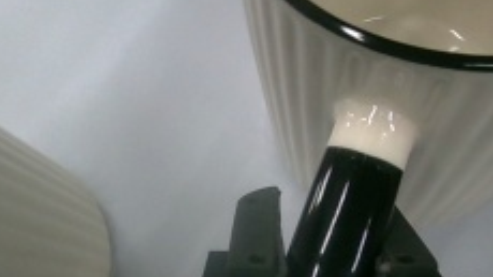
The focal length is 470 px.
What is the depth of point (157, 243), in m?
0.169
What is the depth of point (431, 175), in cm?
8.6
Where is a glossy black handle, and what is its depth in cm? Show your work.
Pixel: (346, 215)
Edge pixels: (298, 222), (377, 249)
Apparent size = √((377 - 298)² + (249 - 222)²) = 83 px
Real size ≈ 1.2 cm
Depth = focal length × real size / apparent size = 470 × 1.2 / 83 = 6.8 cm
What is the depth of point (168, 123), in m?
0.181
